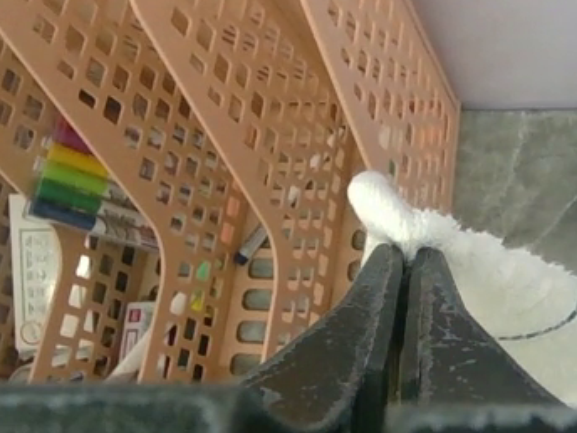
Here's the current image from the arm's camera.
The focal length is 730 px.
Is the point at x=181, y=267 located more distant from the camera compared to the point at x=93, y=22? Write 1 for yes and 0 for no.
1
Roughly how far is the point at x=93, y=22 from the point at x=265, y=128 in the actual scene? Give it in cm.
11.1
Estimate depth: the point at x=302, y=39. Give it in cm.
48.2
